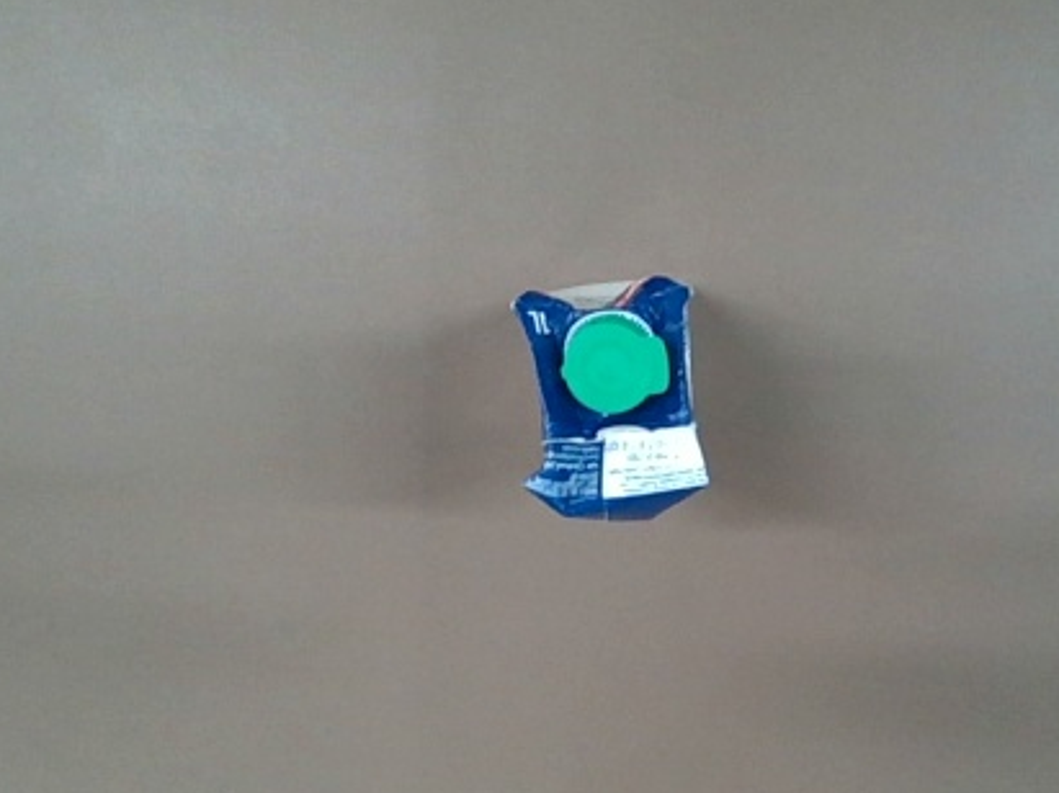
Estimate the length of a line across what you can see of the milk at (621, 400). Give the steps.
Physical size ≈ 4.8 cm
Opposite edges: (545, 408), (688, 393)
Size in the image = √((688 − 545)² + (408 − 393)²) = 144 px
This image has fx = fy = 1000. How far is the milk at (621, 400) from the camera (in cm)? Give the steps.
Depth = focal length × physical size ÷ size in the image = 1000 × 4.8 ÷ 144 = 33.3 cm
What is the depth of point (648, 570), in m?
0.542
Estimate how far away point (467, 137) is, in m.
0.502
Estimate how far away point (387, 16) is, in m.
0.493
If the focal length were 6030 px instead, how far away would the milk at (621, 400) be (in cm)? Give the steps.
Depth = focal length × physical size ÷ size in the image = 6030 × 4.8 ÷ 144 = 201.0 cm
